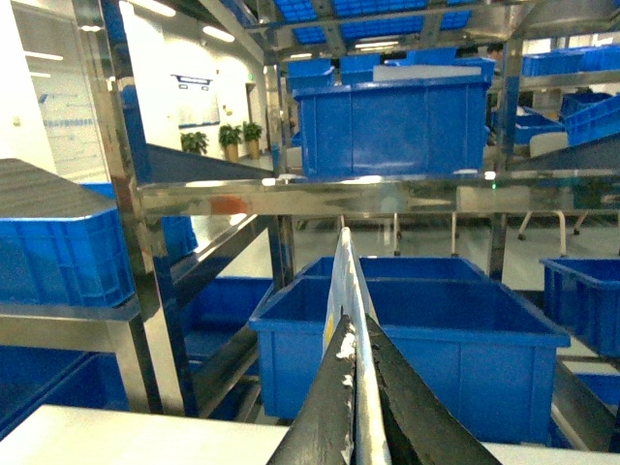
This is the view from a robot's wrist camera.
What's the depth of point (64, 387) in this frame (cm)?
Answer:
101.7
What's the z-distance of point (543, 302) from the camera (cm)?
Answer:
114.2
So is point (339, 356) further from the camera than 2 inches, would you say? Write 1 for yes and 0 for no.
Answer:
1
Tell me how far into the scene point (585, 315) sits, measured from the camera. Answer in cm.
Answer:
91.8
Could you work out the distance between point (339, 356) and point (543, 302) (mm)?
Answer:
1257
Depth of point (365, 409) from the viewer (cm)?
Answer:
7.2
